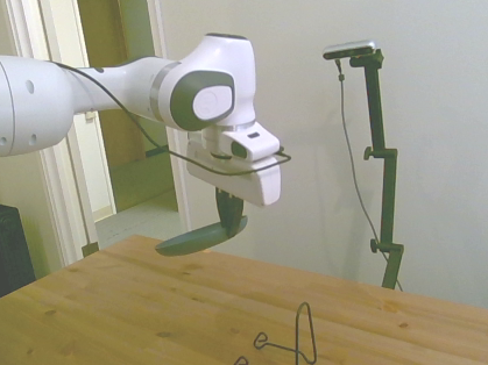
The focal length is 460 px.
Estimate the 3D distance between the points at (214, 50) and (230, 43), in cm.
2.4
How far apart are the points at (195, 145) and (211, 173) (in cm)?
5.8
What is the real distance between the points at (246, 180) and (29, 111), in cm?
36.0
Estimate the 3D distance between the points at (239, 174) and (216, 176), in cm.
6.1
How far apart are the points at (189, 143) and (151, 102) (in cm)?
18.1
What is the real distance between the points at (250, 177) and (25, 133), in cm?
35.6
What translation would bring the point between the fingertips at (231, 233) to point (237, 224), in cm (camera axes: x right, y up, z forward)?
0.9, 1.6, -1.8
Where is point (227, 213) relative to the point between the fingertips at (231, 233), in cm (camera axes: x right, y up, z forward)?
-0.8, 3.8, -3.0
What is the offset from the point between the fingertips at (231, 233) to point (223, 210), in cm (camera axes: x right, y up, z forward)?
-1.6, 4.1, -2.1
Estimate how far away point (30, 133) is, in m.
0.475
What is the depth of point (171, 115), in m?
0.617
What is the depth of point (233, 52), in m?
0.647
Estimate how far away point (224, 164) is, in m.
0.754
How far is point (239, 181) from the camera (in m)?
0.732
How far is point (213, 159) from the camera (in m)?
0.772
